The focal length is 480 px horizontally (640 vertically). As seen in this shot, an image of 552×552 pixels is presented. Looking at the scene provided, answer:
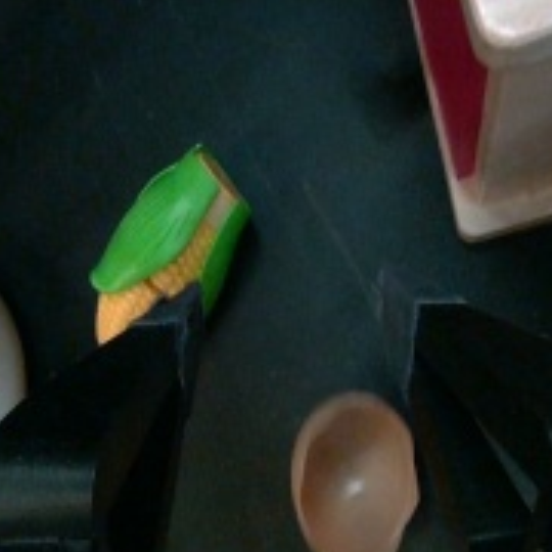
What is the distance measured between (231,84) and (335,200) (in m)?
0.073

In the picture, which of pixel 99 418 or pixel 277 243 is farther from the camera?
pixel 277 243

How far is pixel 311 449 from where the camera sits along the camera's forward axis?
0.167 meters

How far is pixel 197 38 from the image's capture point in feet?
0.822

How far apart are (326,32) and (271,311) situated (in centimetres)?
10.4

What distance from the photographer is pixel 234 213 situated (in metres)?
0.195

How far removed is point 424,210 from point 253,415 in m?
0.097

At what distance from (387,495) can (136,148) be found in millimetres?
175

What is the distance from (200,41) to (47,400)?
19.8 centimetres

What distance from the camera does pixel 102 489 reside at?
0.075 metres

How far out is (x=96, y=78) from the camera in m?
0.268

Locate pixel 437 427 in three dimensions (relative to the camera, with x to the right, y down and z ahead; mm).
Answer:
(38, 27, 117)

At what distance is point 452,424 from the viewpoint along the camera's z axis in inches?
4.60

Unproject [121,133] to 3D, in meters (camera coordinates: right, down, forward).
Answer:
(-0.084, -0.058, 0.255)

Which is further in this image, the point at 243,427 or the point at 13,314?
the point at 13,314

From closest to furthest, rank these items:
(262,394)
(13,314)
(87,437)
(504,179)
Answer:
(87,437) → (504,179) → (262,394) → (13,314)

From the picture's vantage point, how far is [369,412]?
16.7cm

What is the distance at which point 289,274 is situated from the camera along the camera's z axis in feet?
0.704

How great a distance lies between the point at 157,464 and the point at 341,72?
0.161 m

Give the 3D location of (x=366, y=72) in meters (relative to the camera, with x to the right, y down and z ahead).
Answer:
(0.041, -0.070, 0.218)

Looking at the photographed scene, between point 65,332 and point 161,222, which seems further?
point 65,332

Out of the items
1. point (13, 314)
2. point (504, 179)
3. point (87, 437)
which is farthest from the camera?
point (13, 314)

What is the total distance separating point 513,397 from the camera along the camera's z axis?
8.0 centimetres
